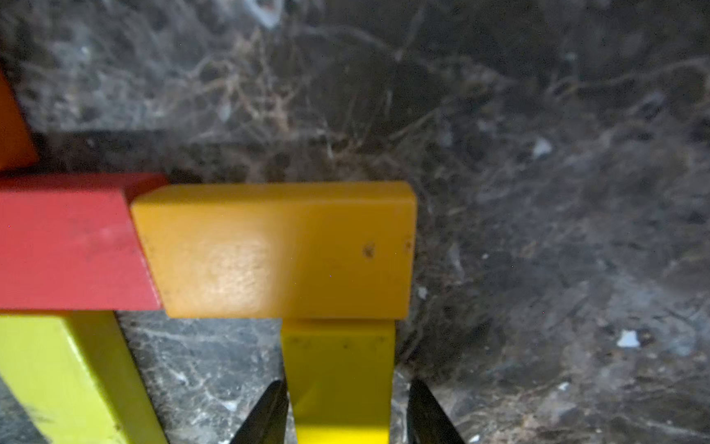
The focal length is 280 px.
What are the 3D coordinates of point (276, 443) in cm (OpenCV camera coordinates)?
(-2.4, 6.2, 7.9)

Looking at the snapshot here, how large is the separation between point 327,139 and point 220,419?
4.27 inches

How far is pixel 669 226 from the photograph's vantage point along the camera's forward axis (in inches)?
2.92

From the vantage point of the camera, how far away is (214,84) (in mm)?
62

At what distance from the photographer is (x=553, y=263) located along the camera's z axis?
0.078 m

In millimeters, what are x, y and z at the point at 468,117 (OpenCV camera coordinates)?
(26, -22, 65)

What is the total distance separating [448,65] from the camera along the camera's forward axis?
61mm

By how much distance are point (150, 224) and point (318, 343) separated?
1.87 inches

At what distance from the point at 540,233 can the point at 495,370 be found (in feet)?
0.154

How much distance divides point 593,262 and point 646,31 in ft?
0.165

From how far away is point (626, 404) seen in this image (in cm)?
9.8

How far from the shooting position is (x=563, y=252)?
3.03 inches

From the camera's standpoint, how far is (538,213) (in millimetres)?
73

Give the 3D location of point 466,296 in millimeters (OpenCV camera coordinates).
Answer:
(33, 21, 82)

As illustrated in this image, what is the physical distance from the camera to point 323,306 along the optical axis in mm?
68

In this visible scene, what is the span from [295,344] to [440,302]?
0.043 metres

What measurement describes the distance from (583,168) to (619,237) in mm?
23

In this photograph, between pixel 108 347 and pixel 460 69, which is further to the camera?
pixel 108 347

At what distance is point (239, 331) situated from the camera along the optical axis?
88mm

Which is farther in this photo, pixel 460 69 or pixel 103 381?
pixel 103 381
